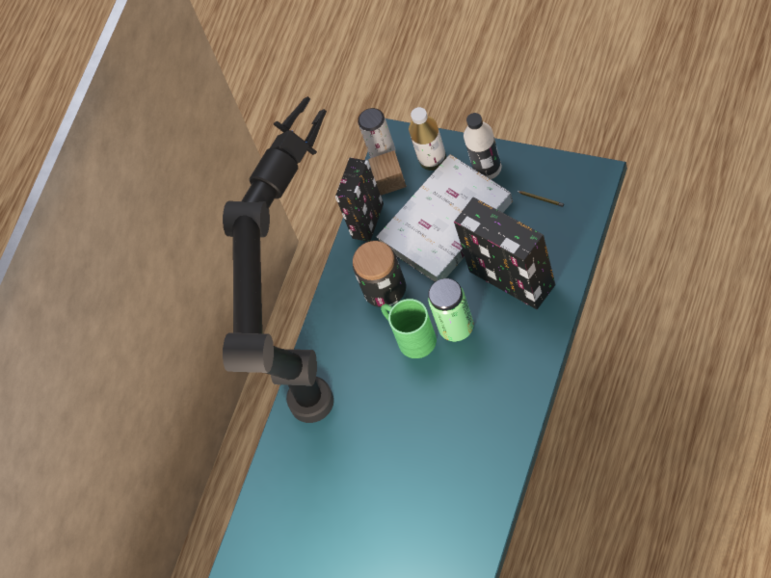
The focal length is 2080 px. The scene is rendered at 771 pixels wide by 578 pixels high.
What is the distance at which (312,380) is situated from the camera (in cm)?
379.5

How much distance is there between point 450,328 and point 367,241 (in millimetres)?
299

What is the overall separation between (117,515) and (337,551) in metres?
0.630

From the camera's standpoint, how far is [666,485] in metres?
4.441

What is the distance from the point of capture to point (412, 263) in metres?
4.021

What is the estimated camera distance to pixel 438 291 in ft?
12.596

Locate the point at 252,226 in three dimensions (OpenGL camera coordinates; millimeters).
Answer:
(-241, 112, -3752)

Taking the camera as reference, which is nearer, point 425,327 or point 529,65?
point 425,327

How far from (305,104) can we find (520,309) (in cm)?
56.3

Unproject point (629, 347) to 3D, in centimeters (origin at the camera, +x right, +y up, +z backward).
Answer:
(54.1, -12.9, -461.1)

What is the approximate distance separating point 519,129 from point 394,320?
45.48 inches

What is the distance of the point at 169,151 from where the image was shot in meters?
4.108

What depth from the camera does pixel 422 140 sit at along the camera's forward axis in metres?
4.032

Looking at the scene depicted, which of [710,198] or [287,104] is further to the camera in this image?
[287,104]

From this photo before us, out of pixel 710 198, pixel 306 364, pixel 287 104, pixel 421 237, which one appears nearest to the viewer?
pixel 306 364

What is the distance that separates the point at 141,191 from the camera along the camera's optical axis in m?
4.022

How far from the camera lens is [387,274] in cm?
390.8
